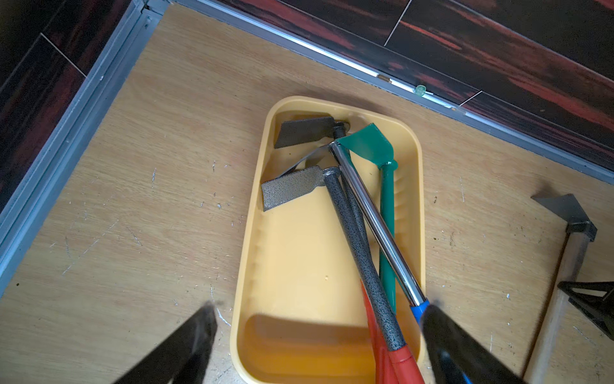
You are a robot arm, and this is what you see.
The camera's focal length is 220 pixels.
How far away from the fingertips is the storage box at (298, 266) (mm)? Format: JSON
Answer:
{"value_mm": 246}
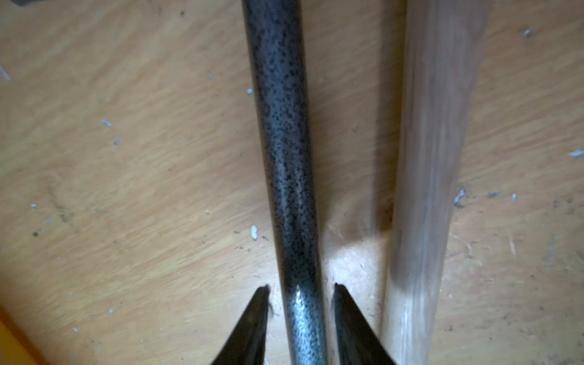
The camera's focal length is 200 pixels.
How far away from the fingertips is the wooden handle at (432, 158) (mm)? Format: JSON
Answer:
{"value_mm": 81}
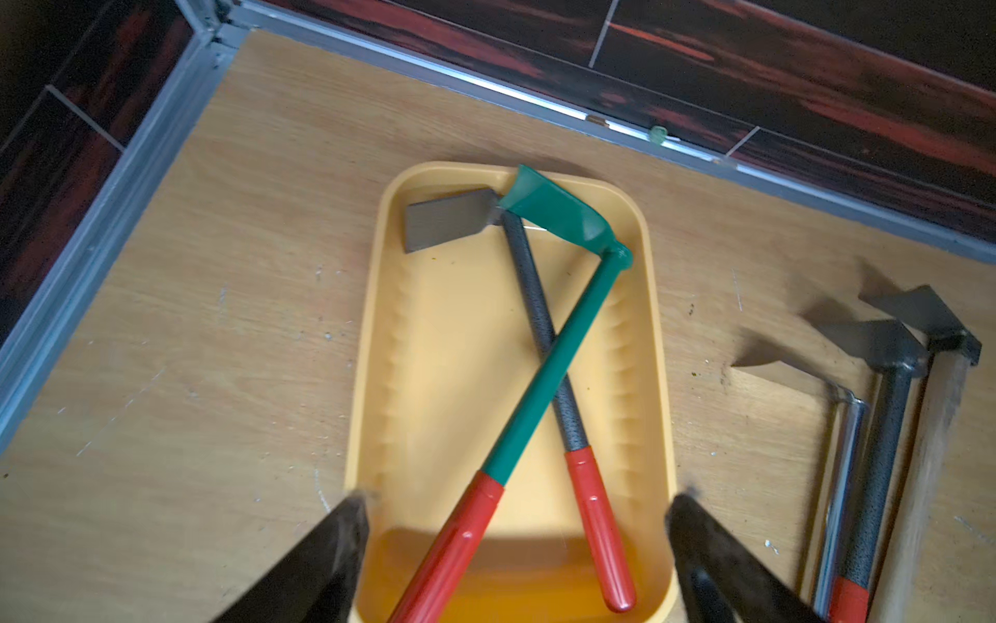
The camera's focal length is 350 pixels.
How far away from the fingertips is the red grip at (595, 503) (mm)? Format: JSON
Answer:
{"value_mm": 213}
